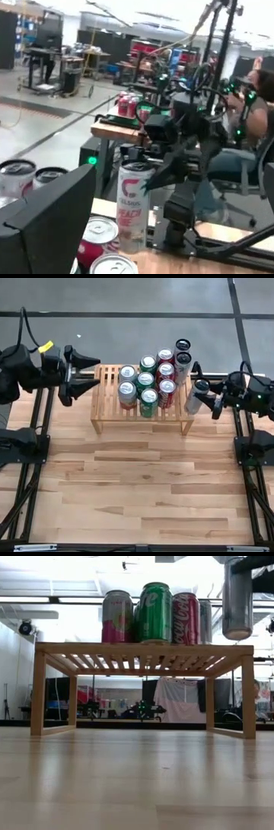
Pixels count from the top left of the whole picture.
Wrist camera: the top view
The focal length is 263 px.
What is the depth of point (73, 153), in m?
3.210
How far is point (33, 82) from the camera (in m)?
5.530
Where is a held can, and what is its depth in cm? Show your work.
Location: (133, 206)
Opposite edges: (117, 205), (148, 209)
Size in pixels = √((148 - 117)² + (209 - 205)²) = 31 px
Real size ≈ 5.3 cm
Depth = focal length × real size / size in pixels = 263 × 5.3 / 31 = 45.0 cm
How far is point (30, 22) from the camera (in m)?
5.245
